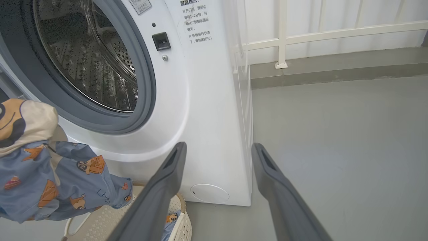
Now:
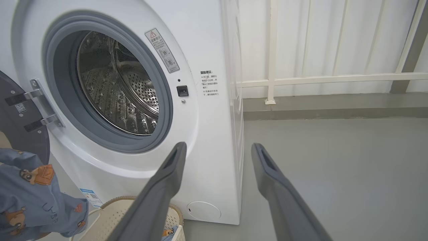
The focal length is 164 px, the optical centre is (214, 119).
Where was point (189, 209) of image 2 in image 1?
[193, 192]
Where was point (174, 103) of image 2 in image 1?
[153, 62]
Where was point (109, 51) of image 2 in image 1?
[85, 15]
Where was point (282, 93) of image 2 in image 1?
[294, 55]
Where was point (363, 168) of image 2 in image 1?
[394, 134]
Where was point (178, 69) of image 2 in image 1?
[150, 6]
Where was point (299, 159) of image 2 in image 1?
[317, 128]
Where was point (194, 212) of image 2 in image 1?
[199, 195]
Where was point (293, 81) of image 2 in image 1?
[308, 39]
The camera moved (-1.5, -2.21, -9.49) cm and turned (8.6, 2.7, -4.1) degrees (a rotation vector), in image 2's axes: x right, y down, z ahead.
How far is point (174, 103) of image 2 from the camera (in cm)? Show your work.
In image 1: (153, 62)
Lens distortion: small
With the camera's turn undone = (153, 62) rotated by (-8.6, -2.7, 4.1) degrees = (150, 83)
Shift in x = 150 - 174 = -24 px
Pixels from centre = 150 - 214 = -64 px
Depth = (focal length × move right - pixels from centre × move ahead) / shift = (164 × (-1.5) - (-64) × (-9.49)) / (-24) = (-246 - 607.36) / (-24) = -853.36 / (-24) = 35.6 cm
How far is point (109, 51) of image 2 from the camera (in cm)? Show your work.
In image 1: (85, 15)
Lens distortion: too large to triangulate
Depth ≈ 65.8 cm
